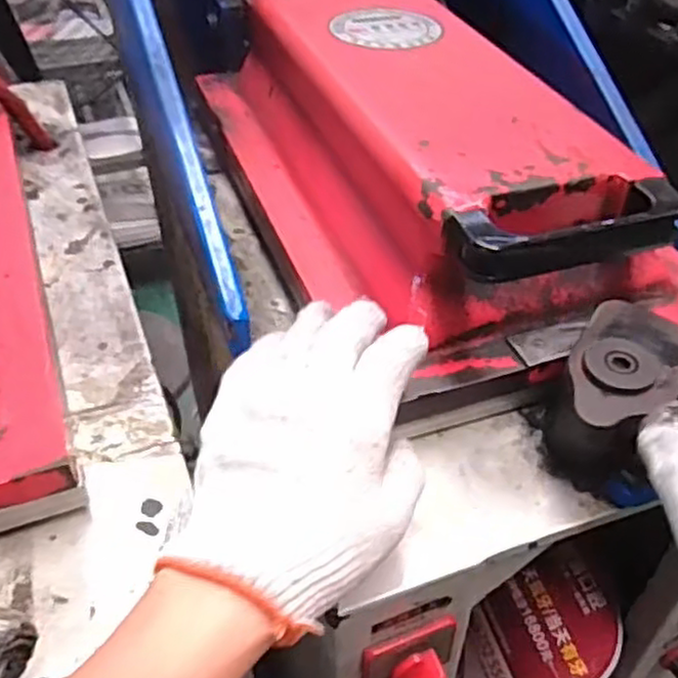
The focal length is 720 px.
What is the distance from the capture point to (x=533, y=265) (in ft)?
1.34

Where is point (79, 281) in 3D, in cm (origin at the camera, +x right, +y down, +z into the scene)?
(-20.1, -4.0, 59.9)

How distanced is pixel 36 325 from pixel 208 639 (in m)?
0.30

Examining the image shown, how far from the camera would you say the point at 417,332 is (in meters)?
0.38

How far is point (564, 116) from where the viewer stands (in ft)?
1.68

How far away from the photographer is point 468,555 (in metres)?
0.39

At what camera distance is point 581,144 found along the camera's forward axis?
474 millimetres

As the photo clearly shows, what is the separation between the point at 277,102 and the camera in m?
0.68

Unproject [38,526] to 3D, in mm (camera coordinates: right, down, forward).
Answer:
(-168, 110, 417)

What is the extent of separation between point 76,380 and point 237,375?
206 mm

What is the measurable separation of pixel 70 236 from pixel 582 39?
0.49 metres

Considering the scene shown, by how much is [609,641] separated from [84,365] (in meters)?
0.52

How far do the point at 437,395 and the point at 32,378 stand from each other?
0.797ft

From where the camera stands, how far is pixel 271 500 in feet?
0.98

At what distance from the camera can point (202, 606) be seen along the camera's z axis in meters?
0.26

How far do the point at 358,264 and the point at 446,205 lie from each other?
10.6 cm

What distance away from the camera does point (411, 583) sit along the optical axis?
38.3cm

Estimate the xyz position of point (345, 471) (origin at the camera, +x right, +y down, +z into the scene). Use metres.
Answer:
(0.005, 0.059, 0.303)
